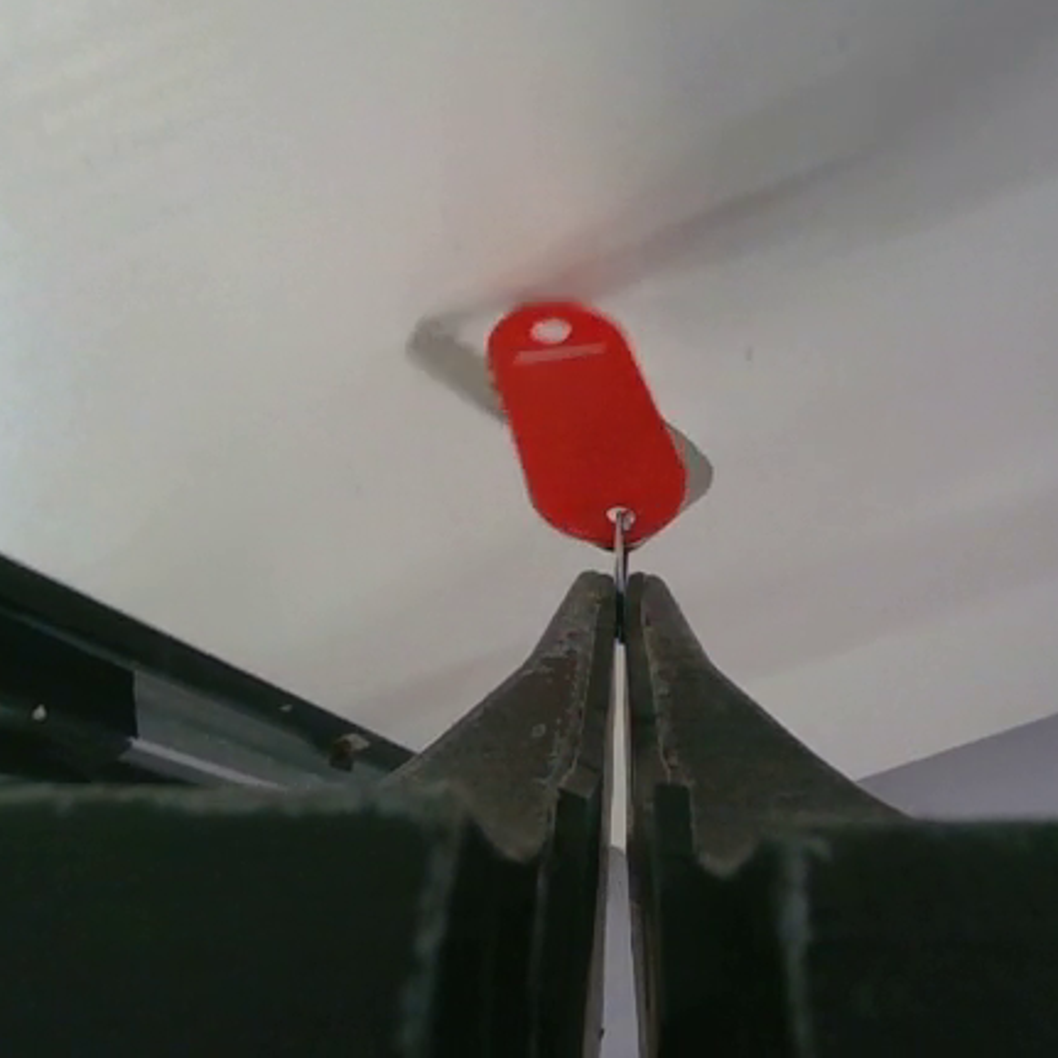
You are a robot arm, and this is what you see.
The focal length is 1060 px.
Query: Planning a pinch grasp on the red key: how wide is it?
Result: 2.1 centimetres
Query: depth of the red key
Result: 15.4 centimetres
